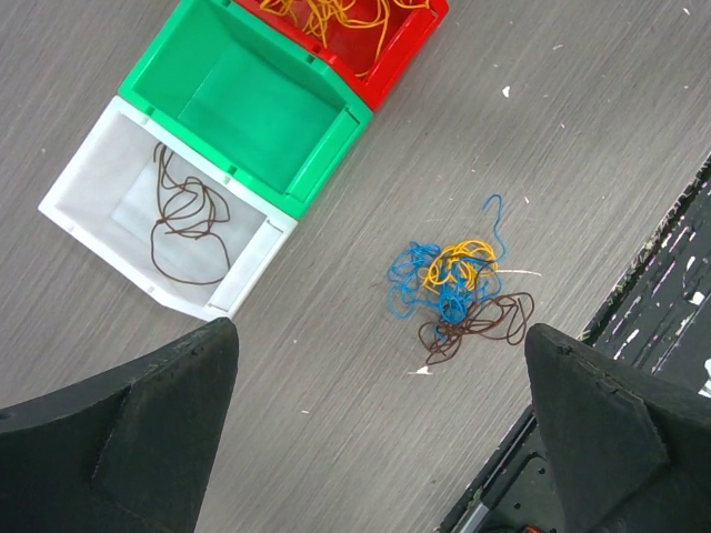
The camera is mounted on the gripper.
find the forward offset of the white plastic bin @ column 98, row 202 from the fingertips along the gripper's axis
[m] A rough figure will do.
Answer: ~0.26 m
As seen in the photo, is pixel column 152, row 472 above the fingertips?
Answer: no
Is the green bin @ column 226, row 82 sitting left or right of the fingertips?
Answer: left
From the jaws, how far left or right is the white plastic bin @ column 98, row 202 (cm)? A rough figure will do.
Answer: left 27 cm
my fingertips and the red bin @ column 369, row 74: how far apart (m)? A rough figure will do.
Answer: ~0.33 m
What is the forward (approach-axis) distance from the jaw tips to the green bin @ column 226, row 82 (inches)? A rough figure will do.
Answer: ~14 in
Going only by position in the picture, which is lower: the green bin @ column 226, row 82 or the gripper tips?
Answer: the gripper tips
